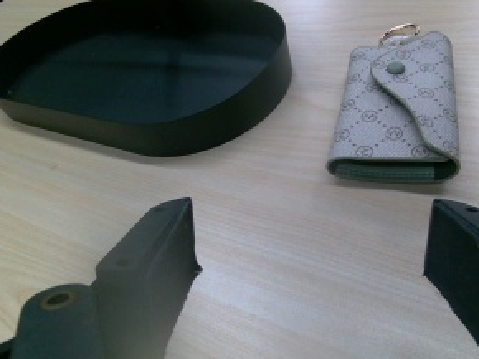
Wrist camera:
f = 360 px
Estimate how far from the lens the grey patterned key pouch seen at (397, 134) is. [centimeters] 18.4 cm
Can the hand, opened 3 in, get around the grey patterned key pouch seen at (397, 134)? Yes
